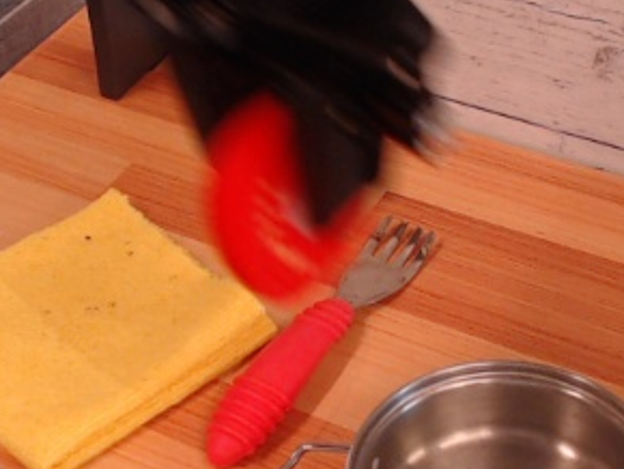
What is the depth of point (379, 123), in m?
0.32
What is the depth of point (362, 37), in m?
0.30
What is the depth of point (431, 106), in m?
0.31
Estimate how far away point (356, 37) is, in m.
0.30
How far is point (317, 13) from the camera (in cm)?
30.4
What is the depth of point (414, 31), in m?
0.30
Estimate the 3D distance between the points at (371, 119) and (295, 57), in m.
0.03
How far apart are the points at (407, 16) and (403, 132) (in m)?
0.03
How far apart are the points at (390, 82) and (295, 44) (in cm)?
3.0
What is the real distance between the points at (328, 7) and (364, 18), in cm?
1.0
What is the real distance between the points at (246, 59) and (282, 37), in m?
0.02
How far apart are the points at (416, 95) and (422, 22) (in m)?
0.02
